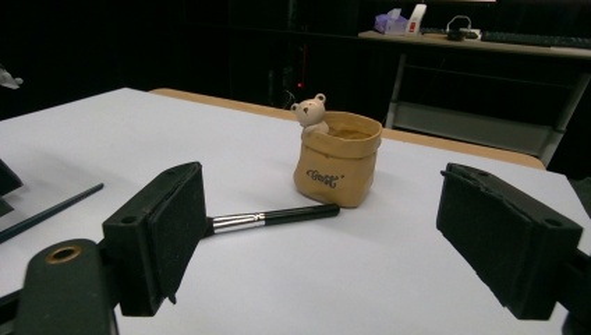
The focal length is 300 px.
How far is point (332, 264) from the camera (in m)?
0.244
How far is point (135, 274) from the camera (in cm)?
6.4
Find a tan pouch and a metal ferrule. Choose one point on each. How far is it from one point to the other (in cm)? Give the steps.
Tan pouch: at (333, 175), depth ≈ 28.7 cm
Metal ferrule: at (233, 222), depth ≈ 26.9 cm
Difference across the image ≈ 10.0 cm
Depth difference = 28.7 - 26.9 = 1.8 cm
Total distance = √(difference across the image² + depth difference²) = √(10.0² + 1.8²) = 10.2 cm
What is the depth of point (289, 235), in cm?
27.3
